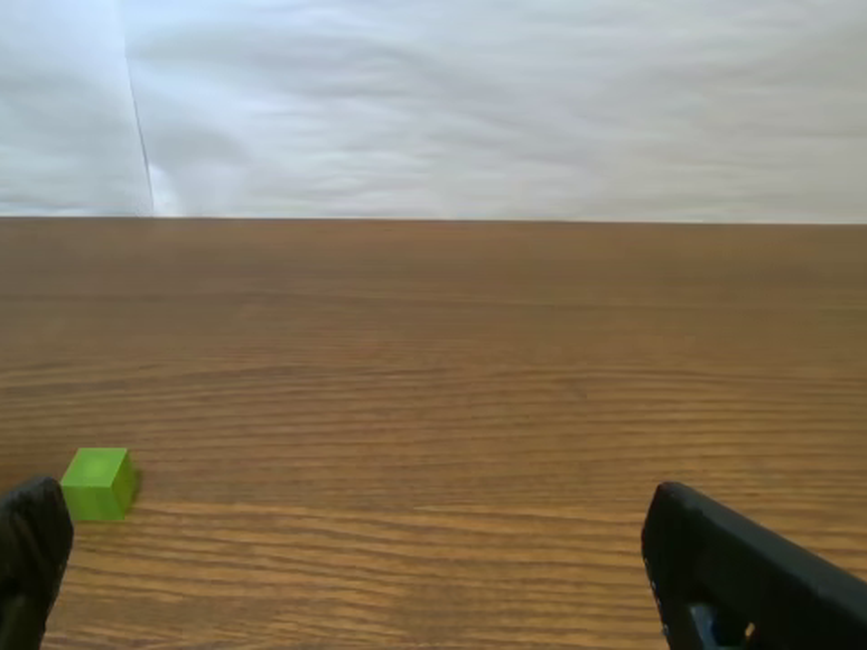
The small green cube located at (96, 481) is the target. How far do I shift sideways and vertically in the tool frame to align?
12.8 cm to the left, 12.7 cm down
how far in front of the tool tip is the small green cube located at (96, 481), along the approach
14.4 cm
